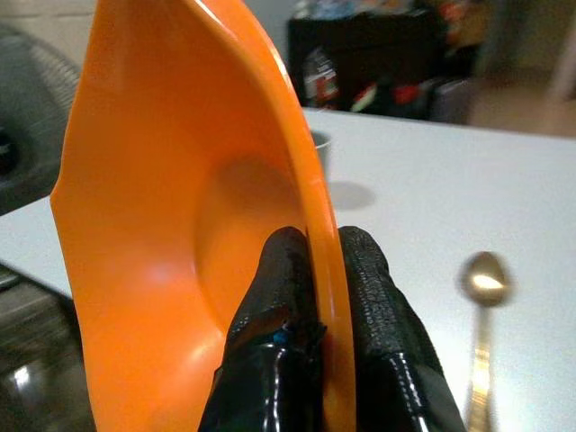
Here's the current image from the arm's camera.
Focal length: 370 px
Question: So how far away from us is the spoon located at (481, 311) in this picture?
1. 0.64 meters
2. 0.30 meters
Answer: 2

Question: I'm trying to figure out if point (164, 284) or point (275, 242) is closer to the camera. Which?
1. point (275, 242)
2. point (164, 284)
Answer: 1

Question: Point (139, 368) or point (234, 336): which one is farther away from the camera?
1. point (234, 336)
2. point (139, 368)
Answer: 2

